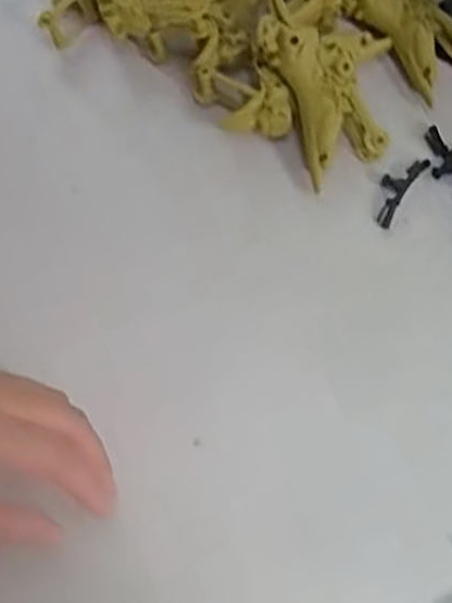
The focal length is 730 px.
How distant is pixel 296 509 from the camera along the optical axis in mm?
350

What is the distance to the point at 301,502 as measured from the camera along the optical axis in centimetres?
35.2

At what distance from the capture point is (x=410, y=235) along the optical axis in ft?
1.29

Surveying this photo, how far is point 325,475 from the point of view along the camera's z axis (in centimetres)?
35.7

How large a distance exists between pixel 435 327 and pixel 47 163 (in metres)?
0.23

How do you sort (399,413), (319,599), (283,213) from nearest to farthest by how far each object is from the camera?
(319,599)
(399,413)
(283,213)

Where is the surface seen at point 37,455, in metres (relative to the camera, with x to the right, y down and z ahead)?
(-0.073, 0.061, 0.295)

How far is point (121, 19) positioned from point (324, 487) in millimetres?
266

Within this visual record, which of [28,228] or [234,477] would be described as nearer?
[234,477]

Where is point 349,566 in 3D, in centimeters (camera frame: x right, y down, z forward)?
(5.9, 12.7, 33.6)

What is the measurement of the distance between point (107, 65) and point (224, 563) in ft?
0.92

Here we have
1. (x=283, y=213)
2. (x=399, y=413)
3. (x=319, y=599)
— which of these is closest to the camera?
(x=319, y=599)

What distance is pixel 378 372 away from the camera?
1.232ft

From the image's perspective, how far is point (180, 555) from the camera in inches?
13.24

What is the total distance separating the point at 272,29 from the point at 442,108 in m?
0.11

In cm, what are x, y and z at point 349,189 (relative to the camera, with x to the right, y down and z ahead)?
(6.8, -6.0, 40.6)

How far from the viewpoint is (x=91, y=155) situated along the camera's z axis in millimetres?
423

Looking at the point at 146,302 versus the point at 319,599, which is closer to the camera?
the point at 319,599

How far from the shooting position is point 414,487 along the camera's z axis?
1.145ft

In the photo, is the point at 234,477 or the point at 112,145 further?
the point at 112,145

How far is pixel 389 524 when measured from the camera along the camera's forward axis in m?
0.34

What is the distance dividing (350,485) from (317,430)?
3.3cm
